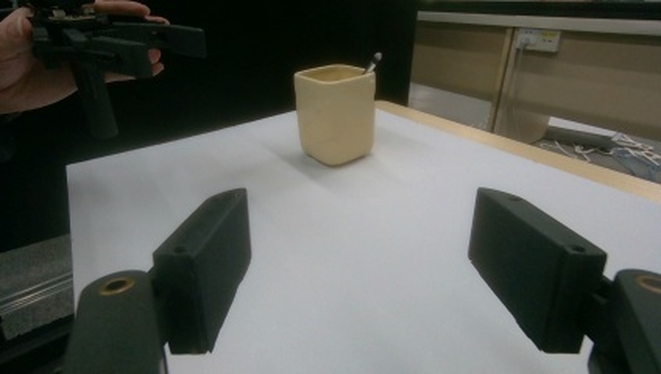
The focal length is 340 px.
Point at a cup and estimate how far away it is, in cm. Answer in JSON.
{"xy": [335, 114], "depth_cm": 40.5}
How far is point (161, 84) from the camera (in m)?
0.956
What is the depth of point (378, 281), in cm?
27.2
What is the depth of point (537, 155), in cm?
47.4
